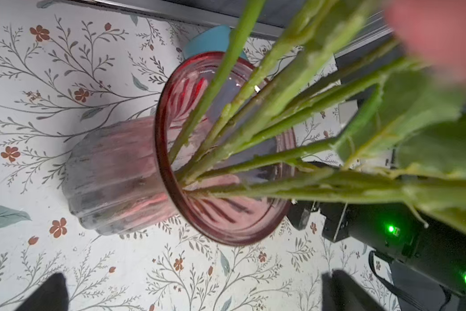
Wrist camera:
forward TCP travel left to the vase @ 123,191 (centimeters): 10.1
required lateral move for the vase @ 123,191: left
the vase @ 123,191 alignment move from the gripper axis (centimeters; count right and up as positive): (-5.0, -4.9)
